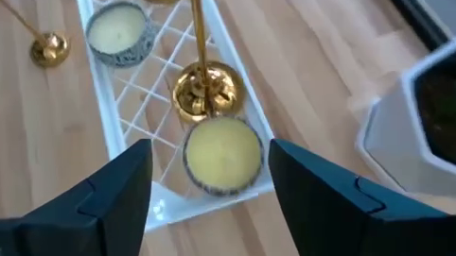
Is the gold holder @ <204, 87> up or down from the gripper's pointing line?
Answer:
down
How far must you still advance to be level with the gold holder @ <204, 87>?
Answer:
15.1 cm
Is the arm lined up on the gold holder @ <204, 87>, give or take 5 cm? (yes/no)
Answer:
yes
